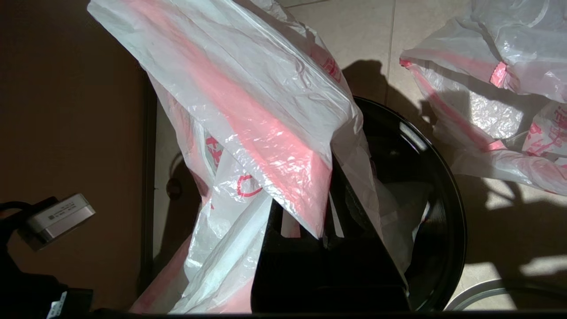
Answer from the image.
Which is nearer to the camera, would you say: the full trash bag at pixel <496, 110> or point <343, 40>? The closer one is the full trash bag at pixel <496, 110>.
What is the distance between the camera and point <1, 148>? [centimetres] 55.3 cm.
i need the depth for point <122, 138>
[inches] It's about 29.5 in away.
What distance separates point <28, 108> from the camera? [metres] It's 0.579 m away.
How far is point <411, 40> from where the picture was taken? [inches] About 18.3 in from the camera.
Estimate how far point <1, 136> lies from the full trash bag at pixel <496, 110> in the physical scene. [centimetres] Somewhere around 86.7 cm.
